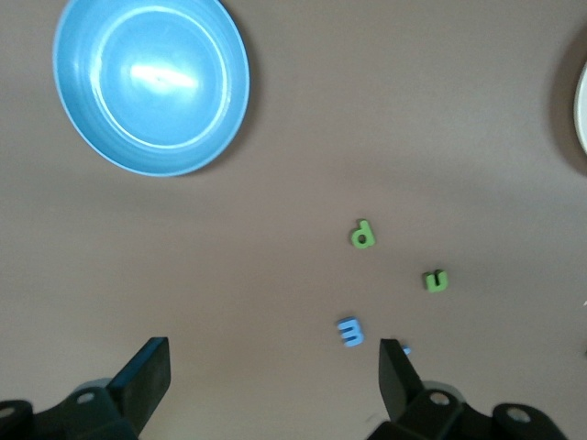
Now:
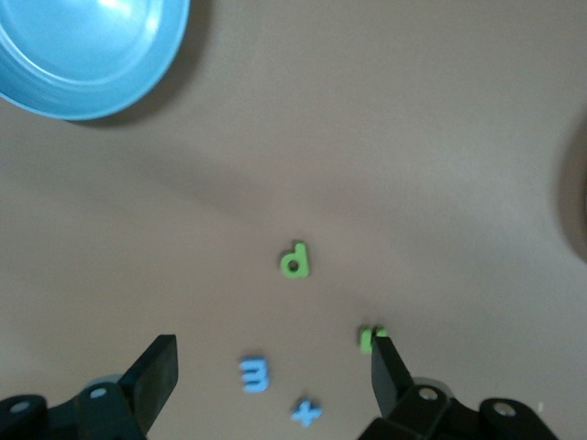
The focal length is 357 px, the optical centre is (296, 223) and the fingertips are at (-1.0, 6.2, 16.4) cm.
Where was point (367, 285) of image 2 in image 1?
[422, 240]
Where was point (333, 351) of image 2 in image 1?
[408, 299]
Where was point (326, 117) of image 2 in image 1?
[360, 122]
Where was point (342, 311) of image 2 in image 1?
[407, 265]
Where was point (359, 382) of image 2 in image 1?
[435, 319]
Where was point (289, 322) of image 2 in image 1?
[368, 283]
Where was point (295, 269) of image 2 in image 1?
[363, 241]
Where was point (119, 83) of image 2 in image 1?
[208, 139]
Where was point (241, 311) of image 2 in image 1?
[329, 284]
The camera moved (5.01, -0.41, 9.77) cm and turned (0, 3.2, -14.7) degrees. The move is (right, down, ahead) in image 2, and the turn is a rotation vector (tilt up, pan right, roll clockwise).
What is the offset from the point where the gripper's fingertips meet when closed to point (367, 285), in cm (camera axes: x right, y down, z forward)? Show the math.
In image 1: (422, 240)
Lens distortion: small
Corrected for the turn = (422, 240) rotated by (0, -3.2, 14.7) degrees = (392, 268)
Shift in x = 392 - 367 = 25 px
Pixels from centre = 392 - 296 = 96 px
Depth = (focal length * move right - pixels from centre * move ahead) / shift = (357 * 5.01 - 96 * 9.77) / 25 = (1788.57 - 937.92) / 25 = 850.65 / 25 = 34.0 cm
Right of the camera = (x - centre x) * depth / focal length = (367 - 296) * 34.0 / 357 = 6.8 cm
Down from the camera = (y - centre y) * depth / focal length = (285 - 223) * 34.0 / 357 = 5.9 cm
From the fingertips = (right, down, depth) - fingertips = (6.8, 5.9, 34.0) - (-1.0, 6.2, 16.4) = (7.8, -0.3, 17.6) cm
Between the fingers? no
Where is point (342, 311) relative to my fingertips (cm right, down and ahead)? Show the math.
In image 1: (407, 265)
Lens distortion: small
Corrected for the turn = (407, 265) rotated by (0, -3.2, 14.7) degrees = (372, 288)
Shift in x = 372 - 342 = 30 px
Pixels from centre = 372 - 296 = 76 px
Depth = (focal length * move right - pixels from centre * move ahead) / shift = (357 * 5.01 - 76 * 9.77) / 30 = (1788.57 - 742.52) / 30 = 1046.05 / 30 = 34.9 cm
Right of the camera = (x - centre x) * depth / focal length = (342 - 296) * 34.9 / 357 = 4.5 cm
Down from the camera = (y - centre y) * depth / focal length = (311 - 223) * 34.9 / 357 = 8.6 cm
From the fingertips = (right, down, depth) - fingertips = (4.5, 8.6, 34.9) - (-1.0, 6.2, 16.4) = (5.5, 2.4, 18.5) cm
Between the fingers? no
